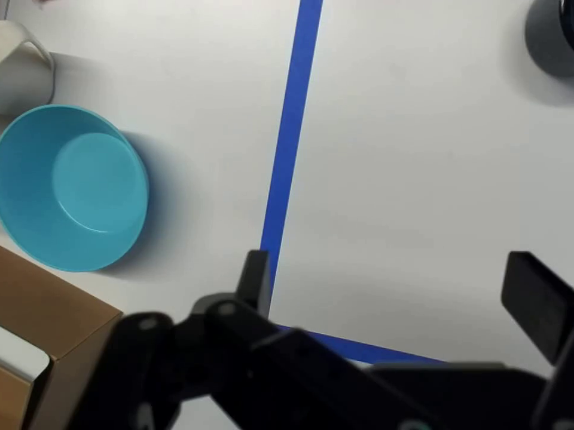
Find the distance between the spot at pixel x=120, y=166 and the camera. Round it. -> 20 inches
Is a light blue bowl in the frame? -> Yes
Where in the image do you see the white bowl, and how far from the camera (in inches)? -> Not visible
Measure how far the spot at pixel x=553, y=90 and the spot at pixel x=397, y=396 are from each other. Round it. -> 18 inches
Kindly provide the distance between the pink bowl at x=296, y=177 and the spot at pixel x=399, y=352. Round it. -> Not in the image
